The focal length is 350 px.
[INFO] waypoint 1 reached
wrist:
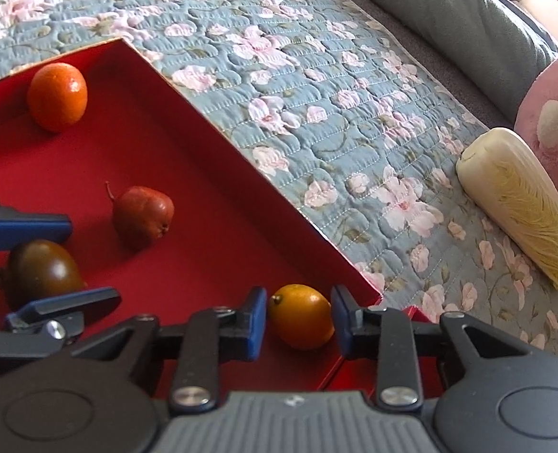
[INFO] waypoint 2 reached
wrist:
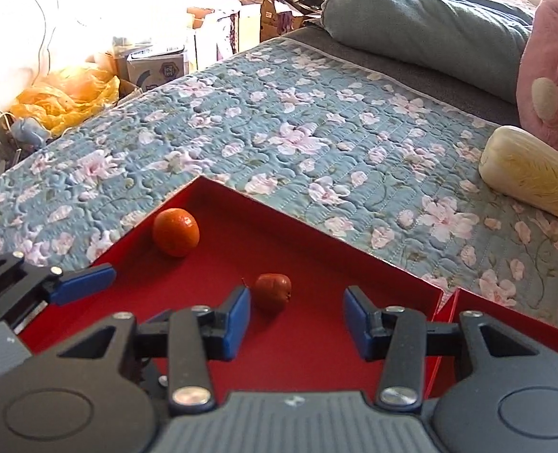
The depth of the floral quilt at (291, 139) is 438 mm.
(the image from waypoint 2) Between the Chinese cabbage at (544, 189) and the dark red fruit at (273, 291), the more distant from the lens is the Chinese cabbage.
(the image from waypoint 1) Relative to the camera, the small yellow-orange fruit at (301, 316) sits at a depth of 147 mm.
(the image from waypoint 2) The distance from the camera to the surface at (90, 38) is 1112 mm.
